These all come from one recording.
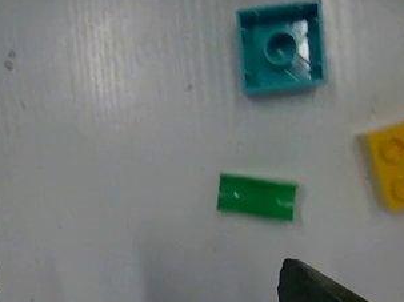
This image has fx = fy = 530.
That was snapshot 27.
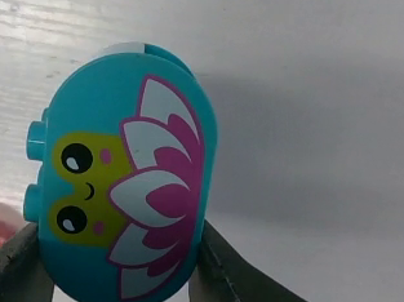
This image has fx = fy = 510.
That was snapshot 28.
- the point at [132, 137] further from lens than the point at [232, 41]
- no
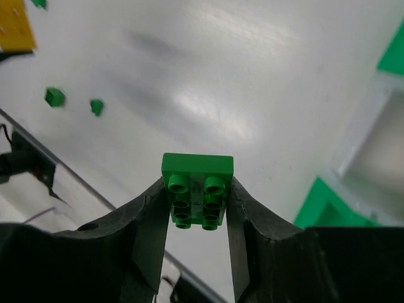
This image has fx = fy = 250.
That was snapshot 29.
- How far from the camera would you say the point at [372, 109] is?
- around 23.1 cm
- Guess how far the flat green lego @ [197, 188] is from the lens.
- around 11.6 cm
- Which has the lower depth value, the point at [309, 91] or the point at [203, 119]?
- the point at [309, 91]
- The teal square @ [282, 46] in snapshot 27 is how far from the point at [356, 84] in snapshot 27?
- around 3.8 cm
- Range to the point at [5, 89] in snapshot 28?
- around 20.2 cm
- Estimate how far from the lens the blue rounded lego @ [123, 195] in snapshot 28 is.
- around 11.6 cm
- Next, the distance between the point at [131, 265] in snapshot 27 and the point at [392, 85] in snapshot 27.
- around 13.6 cm
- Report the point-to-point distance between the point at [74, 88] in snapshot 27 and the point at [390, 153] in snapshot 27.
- around 13.6 cm
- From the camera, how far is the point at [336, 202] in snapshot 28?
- around 22.6 cm
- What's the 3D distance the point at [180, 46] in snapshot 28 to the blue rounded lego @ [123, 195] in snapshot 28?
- around 10.6 cm
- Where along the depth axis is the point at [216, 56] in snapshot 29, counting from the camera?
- around 34.2 cm
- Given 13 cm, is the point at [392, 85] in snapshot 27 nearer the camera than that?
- no
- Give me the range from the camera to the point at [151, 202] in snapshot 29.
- around 9.9 cm
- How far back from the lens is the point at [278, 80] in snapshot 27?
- around 21.2 cm
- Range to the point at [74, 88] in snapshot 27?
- around 23.7 cm
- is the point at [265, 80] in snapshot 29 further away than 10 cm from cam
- yes
